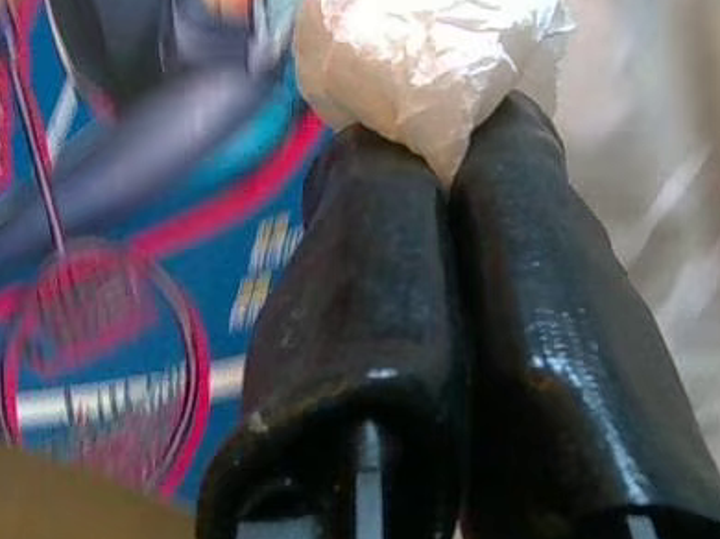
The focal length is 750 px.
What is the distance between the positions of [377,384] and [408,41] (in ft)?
0.113

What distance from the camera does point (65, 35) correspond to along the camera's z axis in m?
0.167

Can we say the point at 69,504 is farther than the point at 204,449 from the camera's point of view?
Yes

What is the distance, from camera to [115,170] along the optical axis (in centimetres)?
15.3

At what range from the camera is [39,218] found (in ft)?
0.510

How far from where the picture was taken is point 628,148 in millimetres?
145

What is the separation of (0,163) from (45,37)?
0.031 metres

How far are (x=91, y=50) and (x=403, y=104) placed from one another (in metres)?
0.114

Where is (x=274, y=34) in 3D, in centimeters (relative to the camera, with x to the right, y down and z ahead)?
(-1.8, -4.9, 15.1)

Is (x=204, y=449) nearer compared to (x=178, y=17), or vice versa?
(x=204, y=449)

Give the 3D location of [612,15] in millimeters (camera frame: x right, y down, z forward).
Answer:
(53, -54, 149)

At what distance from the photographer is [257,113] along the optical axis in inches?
5.78

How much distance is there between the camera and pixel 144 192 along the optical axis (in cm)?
15.0

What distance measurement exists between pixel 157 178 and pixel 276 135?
26 millimetres

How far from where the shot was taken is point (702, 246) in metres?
0.139

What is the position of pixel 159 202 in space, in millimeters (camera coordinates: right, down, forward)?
(-39, -13, 148)

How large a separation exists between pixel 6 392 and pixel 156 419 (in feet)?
0.108

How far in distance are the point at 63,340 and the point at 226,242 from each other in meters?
0.037

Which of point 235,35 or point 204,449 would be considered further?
point 235,35

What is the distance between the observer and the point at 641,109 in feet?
0.480

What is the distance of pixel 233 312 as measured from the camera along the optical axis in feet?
0.448
